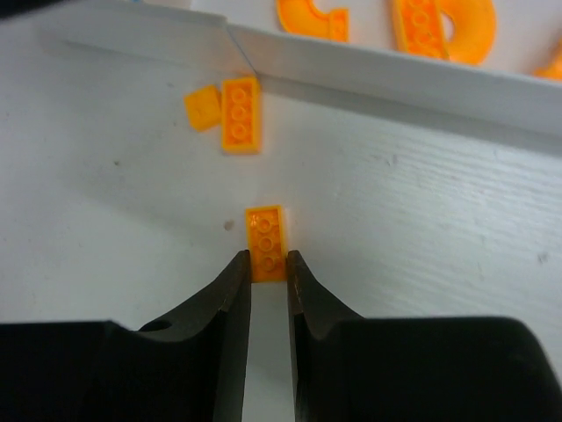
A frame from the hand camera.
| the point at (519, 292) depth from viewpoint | 13.0 centimetres |
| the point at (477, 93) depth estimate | 11.3 centimetres |
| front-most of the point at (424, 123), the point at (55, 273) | the point at (424, 123) |
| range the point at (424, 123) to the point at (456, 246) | 5.1 centimetres |
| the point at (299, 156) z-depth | 15.3 centimetres |
